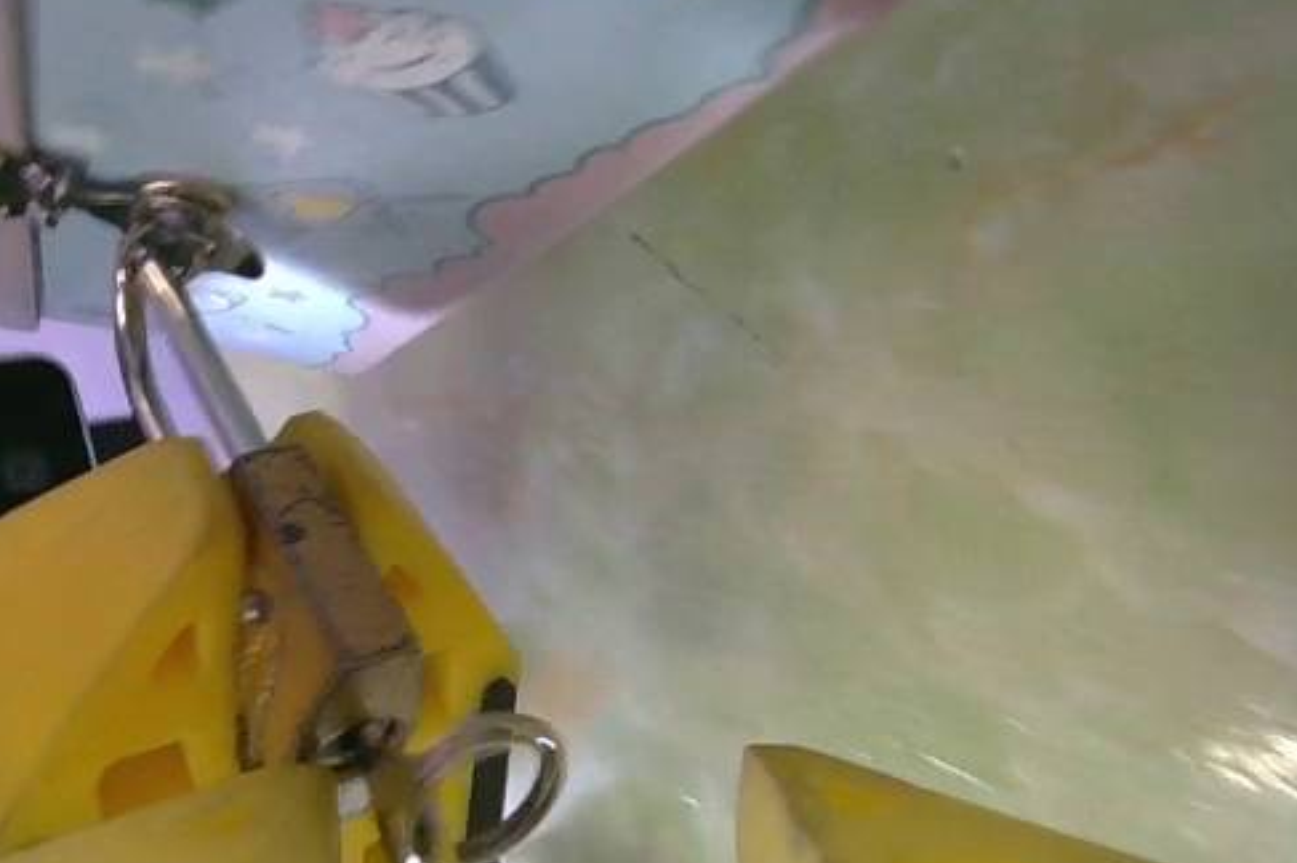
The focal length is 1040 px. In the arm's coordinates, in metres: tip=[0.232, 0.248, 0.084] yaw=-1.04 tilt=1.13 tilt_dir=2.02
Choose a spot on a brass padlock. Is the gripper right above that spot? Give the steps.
Brass padlock: pixel (323, 581)
Spot straight below the gripper: (1087, 599)
Error right in the picture: about -0.011 m
Error up in the picture: about 0.021 m
Picture right, in the arm's axes = (cos(yaw), sin(yaw)) = (cos(-1.04), sin(-1.04)) = (0.506, -0.862)
Picture up, in the arm's axes = (-sin(yaw), cos(yaw)) = (0.862, 0.506)
Move = error right * picture right + error up * picture up = -0.011 * (0.506, -0.862) + 0.021 * (0.862, 0.506) = (0.013, 0.020) m
New position = tip + move = (0.232, 0.248) + (0.013, 0.020) = (0.245, 0.268) m
Length of the move = sqrt(0.013^2 + 0.020^2) = 0.024 m
Lined up (within 0.02 m)? 0.024 >= 0.02, so no
